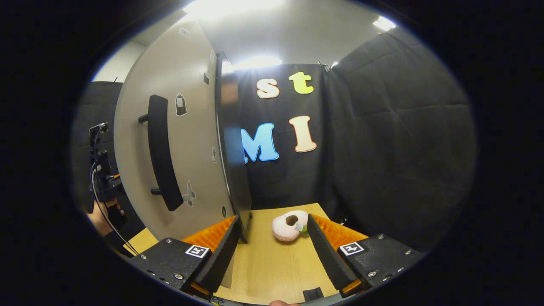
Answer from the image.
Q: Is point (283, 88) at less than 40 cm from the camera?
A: Nope
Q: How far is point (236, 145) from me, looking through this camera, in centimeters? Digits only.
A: 60.1
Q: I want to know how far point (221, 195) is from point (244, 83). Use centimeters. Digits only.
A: 108.2
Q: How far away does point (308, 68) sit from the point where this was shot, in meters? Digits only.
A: 0.961
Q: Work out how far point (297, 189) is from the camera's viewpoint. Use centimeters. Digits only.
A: 92.8
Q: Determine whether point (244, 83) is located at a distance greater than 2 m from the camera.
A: Nope
